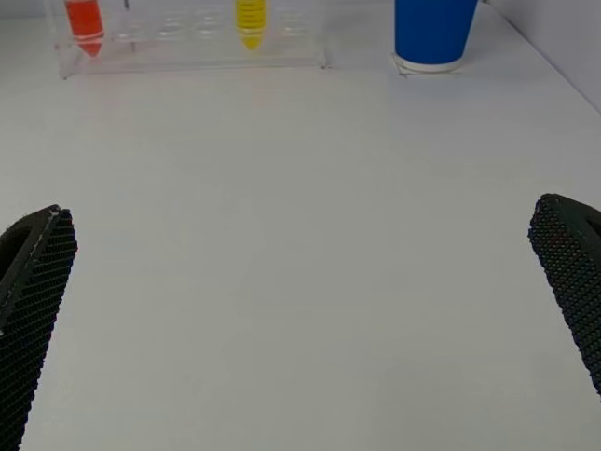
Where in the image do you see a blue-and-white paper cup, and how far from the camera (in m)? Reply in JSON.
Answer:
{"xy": [441, 5], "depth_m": 0.488}

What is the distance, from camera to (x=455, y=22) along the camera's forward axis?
0.50 metres

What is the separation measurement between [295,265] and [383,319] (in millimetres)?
58

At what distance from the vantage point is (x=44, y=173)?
39.9 cm

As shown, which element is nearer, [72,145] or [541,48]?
[72,145]

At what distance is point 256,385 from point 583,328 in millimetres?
176

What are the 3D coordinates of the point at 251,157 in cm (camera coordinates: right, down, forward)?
(-3.5, -4.6, 41.8)

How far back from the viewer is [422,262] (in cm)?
33.1

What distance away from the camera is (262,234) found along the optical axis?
348mm

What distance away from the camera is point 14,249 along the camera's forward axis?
106mm

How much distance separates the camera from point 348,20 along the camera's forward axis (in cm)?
63.7

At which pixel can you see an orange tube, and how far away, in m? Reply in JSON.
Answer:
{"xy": [84, 17], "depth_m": 0.513}

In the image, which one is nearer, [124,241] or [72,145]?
[124,241]

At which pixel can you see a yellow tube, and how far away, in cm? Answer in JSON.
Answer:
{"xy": [251, 8], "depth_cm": 51.7}

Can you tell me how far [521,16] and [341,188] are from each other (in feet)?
1.12

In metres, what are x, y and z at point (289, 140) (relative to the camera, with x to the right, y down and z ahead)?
(-0.009, -0.061, 0.437)

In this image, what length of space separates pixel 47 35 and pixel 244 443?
0.53m

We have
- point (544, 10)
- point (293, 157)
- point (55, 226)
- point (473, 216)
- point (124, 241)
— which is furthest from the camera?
point (544, 10)

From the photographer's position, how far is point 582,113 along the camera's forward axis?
475 millimetres

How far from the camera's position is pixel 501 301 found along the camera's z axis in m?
0.31
